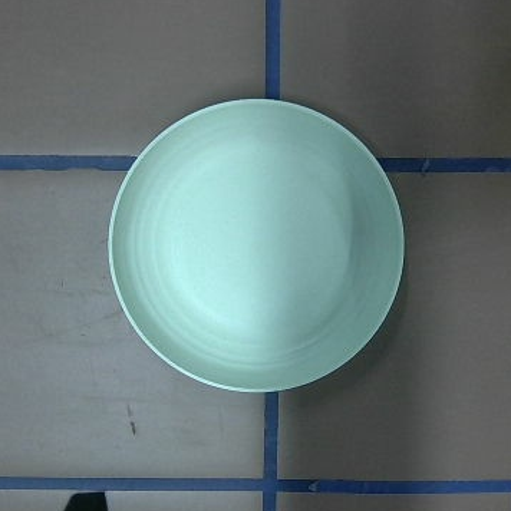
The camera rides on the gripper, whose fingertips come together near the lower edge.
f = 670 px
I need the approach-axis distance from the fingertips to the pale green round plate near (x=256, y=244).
The approach-axis offset between the TCP and the pale green round plate near (x=256, y=244) is 31.8 centimeters.

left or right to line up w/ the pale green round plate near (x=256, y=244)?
In the photo, the pale green round plate near (x=256, y=244) is found to the left of the gripper.

